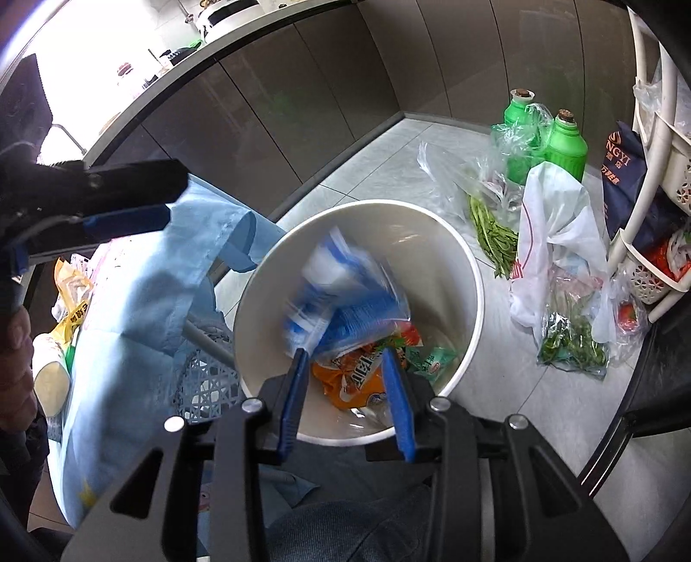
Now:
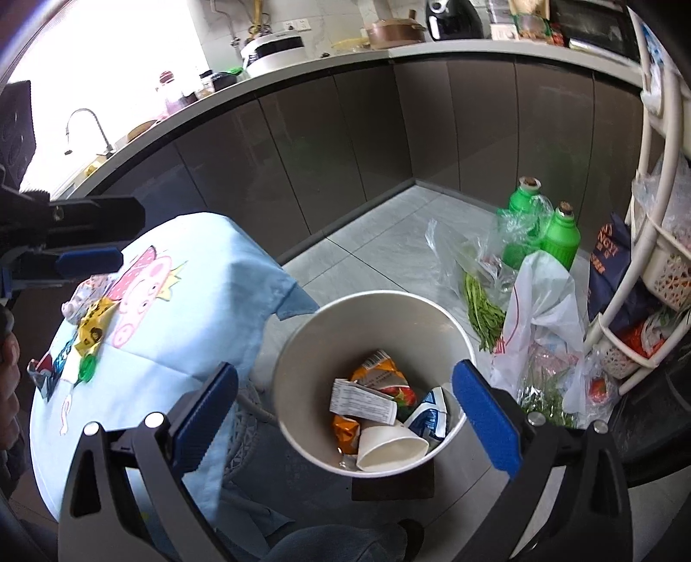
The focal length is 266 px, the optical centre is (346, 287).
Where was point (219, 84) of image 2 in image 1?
[178, 59]
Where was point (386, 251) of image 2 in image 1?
[383, 186]
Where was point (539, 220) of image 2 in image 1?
[539, 129]
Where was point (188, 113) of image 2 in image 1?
[151, 92]
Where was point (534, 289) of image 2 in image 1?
[545, 204]
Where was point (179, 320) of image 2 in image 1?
[123, 279]
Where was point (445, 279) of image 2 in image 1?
[447, 203]
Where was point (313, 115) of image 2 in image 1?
[281, 64]
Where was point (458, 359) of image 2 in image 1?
[459, 274]
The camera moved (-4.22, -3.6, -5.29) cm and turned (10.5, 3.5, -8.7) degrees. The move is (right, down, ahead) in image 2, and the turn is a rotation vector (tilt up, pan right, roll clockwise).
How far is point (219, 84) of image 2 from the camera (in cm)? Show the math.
Same point in image 1: (178, 59)
Lens distortion: too large to triangulate
Depth ≈ 80.3 cm
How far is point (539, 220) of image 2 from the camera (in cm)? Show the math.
Same point in image 1: (539, 129)
Lens distortion: too large to triangulate
Depth ≈ 54.8 cm
